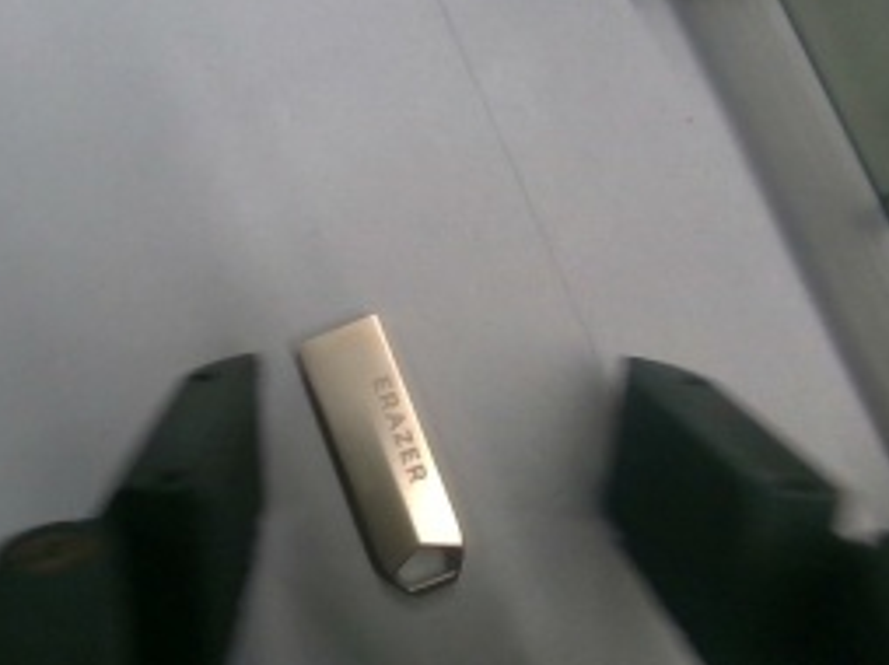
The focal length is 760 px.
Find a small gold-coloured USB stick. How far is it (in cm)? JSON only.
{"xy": [383, 449], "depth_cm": 10.5}
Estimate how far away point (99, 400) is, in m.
0.110
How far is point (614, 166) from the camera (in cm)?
11.3
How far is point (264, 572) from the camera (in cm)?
10.7
